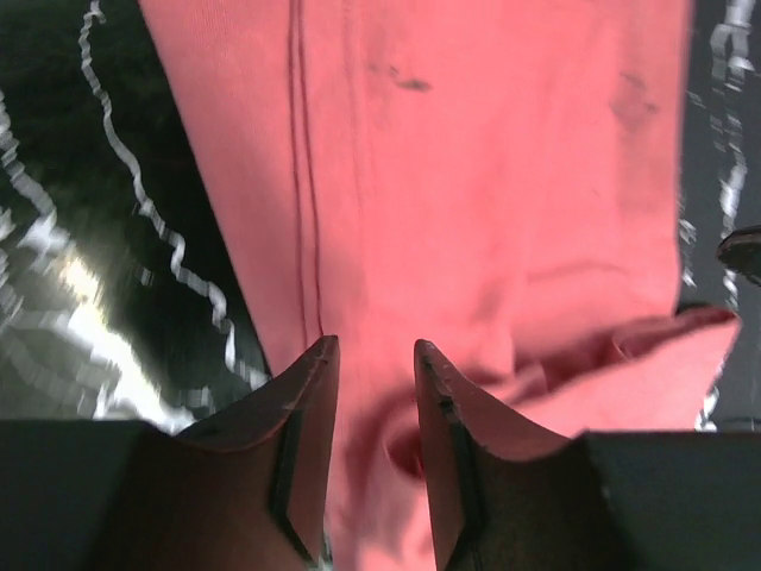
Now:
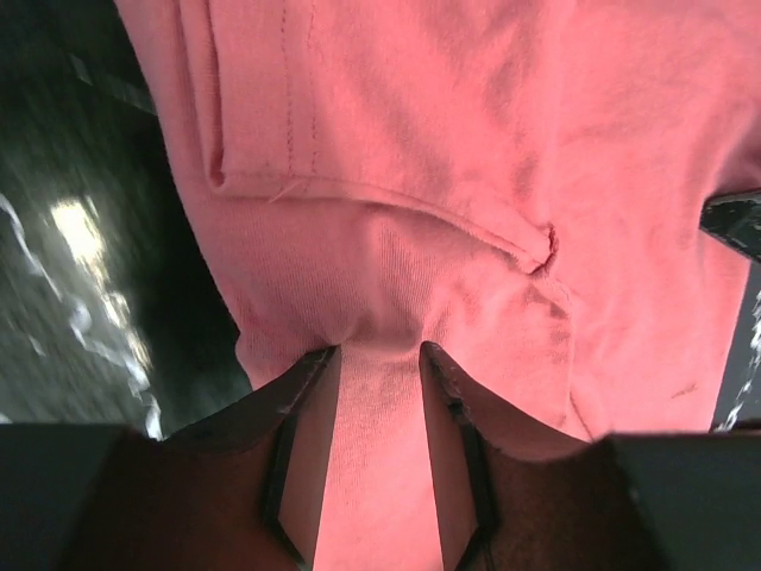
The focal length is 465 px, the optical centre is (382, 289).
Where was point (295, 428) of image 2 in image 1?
on the gripper
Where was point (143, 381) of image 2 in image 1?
[223, 309]
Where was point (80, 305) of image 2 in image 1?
[178, 241]
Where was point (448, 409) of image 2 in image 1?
on the gripper
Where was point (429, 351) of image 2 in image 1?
on the gripper
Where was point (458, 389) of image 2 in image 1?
on the gripper
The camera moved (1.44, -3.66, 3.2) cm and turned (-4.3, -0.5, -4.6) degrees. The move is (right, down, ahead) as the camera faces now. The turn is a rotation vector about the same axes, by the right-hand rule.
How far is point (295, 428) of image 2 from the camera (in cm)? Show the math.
Same point in image 1: it moves with the camera, so can't triangulate
Depth by eye ≈ 8.6 cm
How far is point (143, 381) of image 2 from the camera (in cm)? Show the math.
Same point in image 1: (223, 309)
Lens distortion: small
With the camera's turn undone = (223, 309) rotated by (4.3, 0.5, 4.6) degrees = (228, 261)
Disparity in y = 261 − 381 = -120 px
Pixels from centre = 261 − 289 = -28 px
Depth = (focal length × move down − pixels from centre × move ahead) / disparity = (465 × (-3.66) − (-28) × 3.2) / (-120) = (-1701.9 − (-89.6)) / (-120) = -1612.3 / (-120) = 13.4 cm
